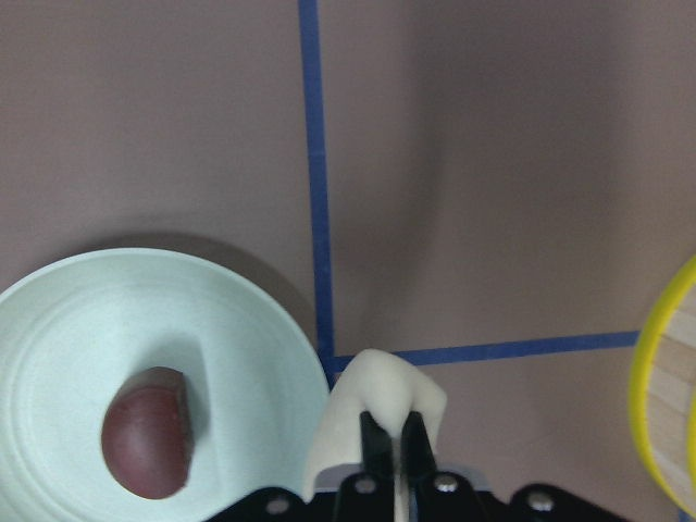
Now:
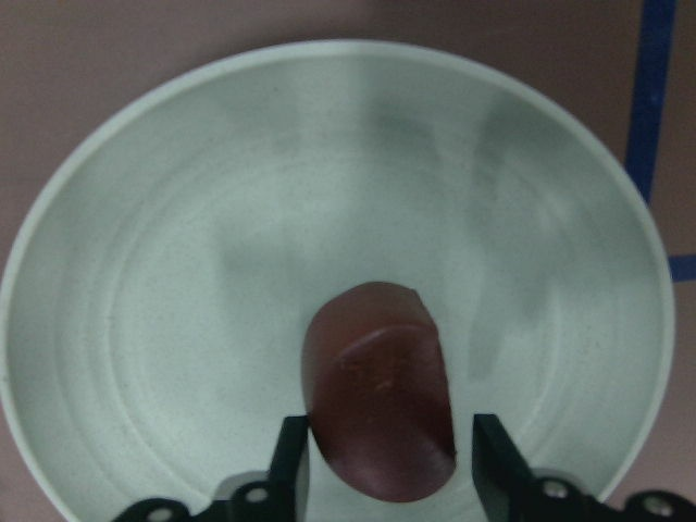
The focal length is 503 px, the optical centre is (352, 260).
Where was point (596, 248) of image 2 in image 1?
[289, 349]
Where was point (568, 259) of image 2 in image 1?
[280, 355]
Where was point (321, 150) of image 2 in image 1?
[138, 294]
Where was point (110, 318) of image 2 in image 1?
[13, 385]
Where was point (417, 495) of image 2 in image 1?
[173, 490]
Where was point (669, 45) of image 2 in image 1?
[326, 243]
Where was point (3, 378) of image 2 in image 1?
out of view
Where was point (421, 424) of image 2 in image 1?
[173, 445]
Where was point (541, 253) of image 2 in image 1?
[267, 352]
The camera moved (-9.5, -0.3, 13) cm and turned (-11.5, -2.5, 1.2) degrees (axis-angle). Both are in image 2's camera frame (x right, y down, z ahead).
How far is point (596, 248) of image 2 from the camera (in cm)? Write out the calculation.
In image 1: (289, 349)
Lens distortion: small
Without the rotation = (289, 349) rotated by (11.5, 2.5, -1.2) degrees = (313, 248)
Disparity in x = 313 - 596 = -283 px
Pixels from centre = 313 - 352 = -39 px
Depth = (focal length × move right - pixels from centre × move ahead) / disparity = (503 × (-9.5) - (-39) × 13) / (-283) = (-4778.5 - (-507)) / (-283) = -4271.5 / (-283) = 15.1 cm
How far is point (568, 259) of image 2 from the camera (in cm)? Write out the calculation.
In image 1: (280, 355)
Lens distortion: small
Without the rotation = (280, 355) rotated by (11.5, 2.5, -1.2) degrees = (304, 254)
Disparity in x = 304 - 568 = -264 px
Pixels from centre = 304 - 352 = -48 px
Depth = (focal length × move right - pixels from centre × move ahead) / disparity = (503 × (-9.5) - (-48) × 13) / (-264) = (-4778.5 - (-624)) / (-264) = -4154.5 / (-264) = 15.7 cm
